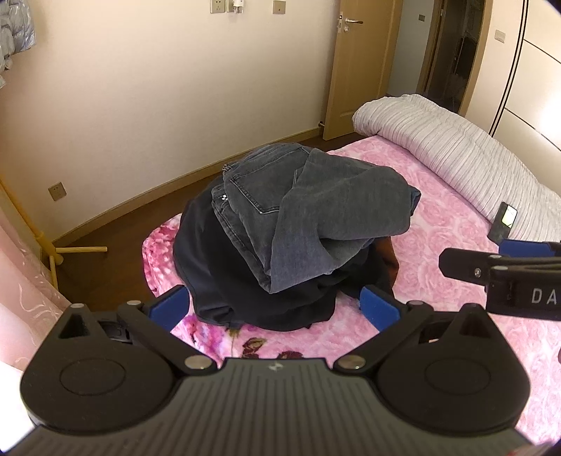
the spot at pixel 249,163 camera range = 0.503 m
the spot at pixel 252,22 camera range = 1.022 m
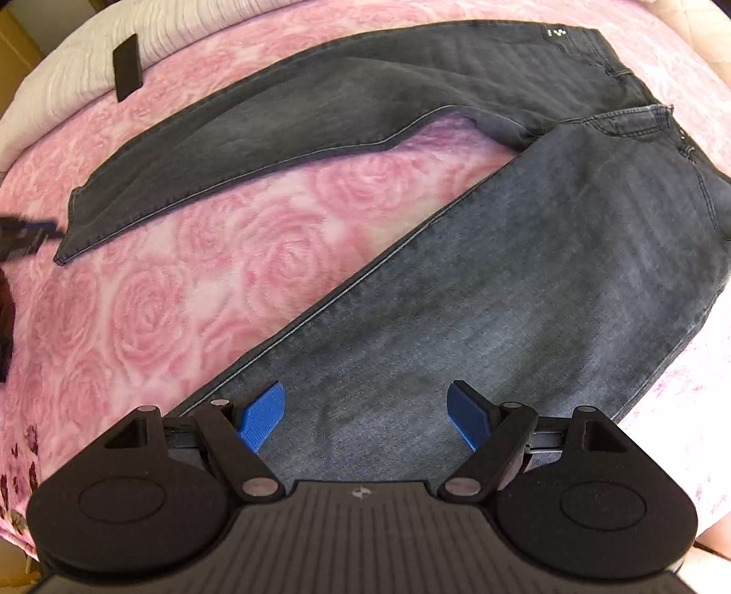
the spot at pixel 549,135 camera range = 0.264 m
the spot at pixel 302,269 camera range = 0.273 m
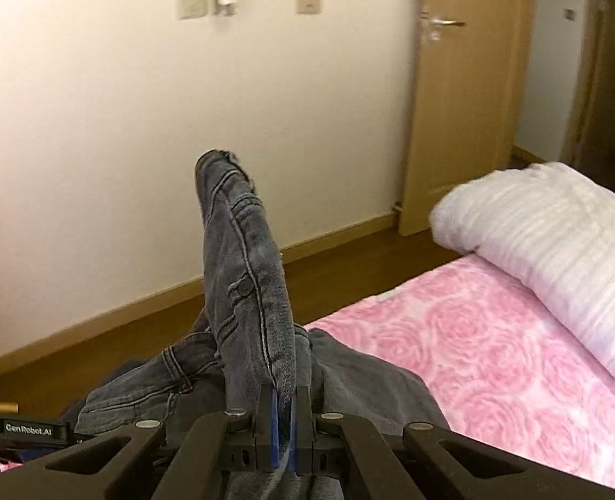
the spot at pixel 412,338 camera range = 0.591 m
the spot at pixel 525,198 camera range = 0.737 m
